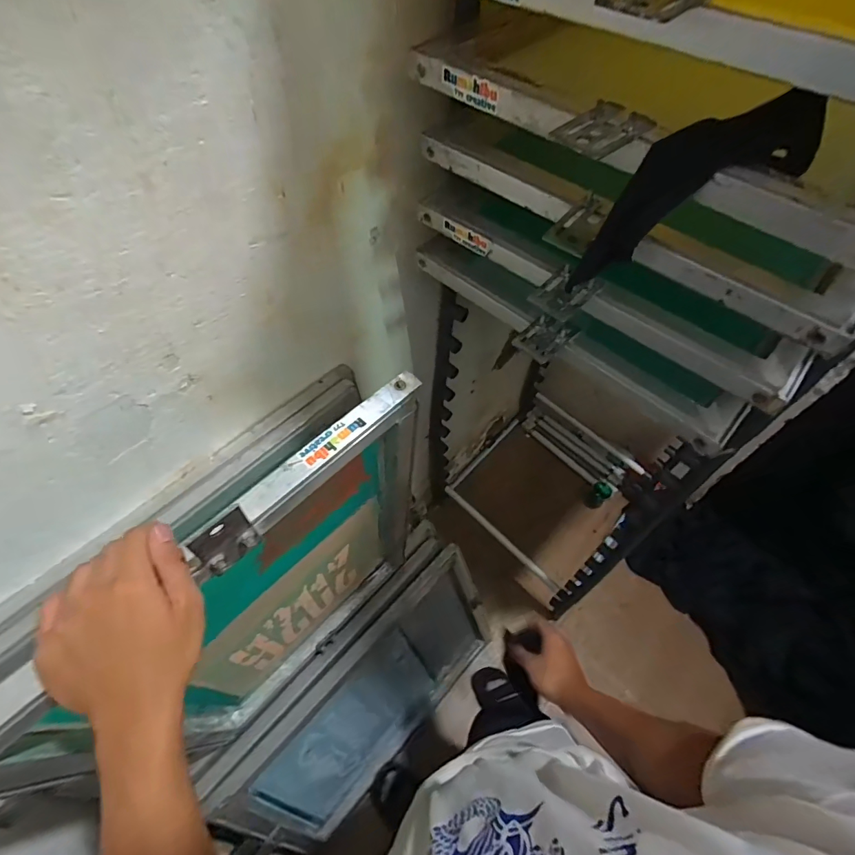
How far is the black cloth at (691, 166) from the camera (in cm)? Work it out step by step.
Opposite edges: (569, 272), (819, 147)
Physical size: about 22.7 cm
Apparent size = sqrt((819 - 569)^2 + (272 - 147)^2) = 280 px
Focal length: about 450 px
Depth = focal length * physical size / apparent size = 450 * 22.7 / 280 = 36.5 cm
